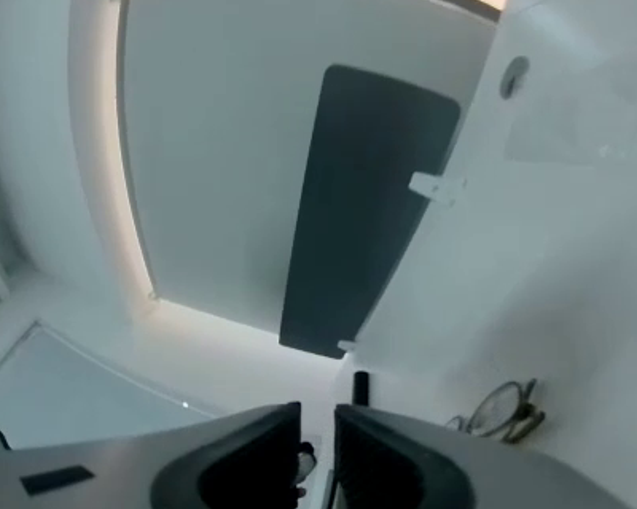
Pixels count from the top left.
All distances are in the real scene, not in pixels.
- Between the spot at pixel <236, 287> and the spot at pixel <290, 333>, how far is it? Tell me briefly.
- About 30.4 cm apart.
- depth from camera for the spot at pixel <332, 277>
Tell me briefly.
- I'd estimate 59.0 cm.
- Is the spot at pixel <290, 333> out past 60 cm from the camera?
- yes
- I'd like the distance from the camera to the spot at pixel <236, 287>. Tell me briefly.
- Roughly 89.7 cm.
